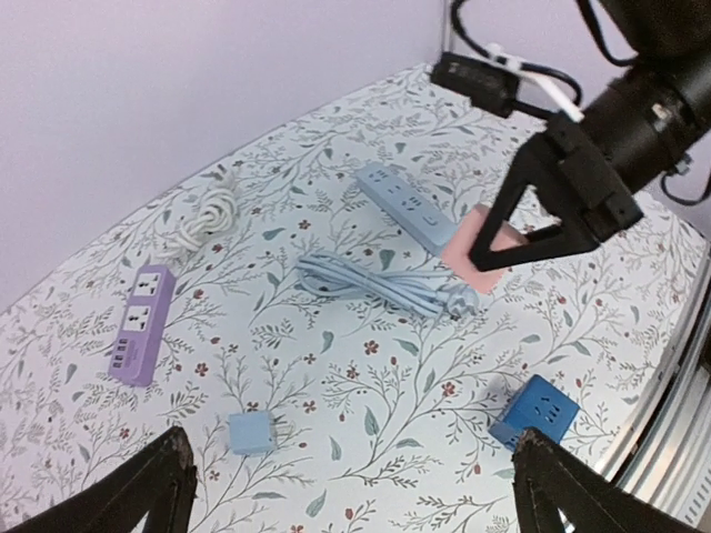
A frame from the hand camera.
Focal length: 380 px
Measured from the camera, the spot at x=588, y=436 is 325 millimetres away.
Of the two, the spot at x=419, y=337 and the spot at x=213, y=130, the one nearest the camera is the spot at x=419, y=337.
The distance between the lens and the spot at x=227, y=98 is 559 millimetres.
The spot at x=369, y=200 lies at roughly 538 millimetres from the camera.
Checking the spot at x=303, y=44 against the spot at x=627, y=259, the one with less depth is the spot at x=627, y=259.
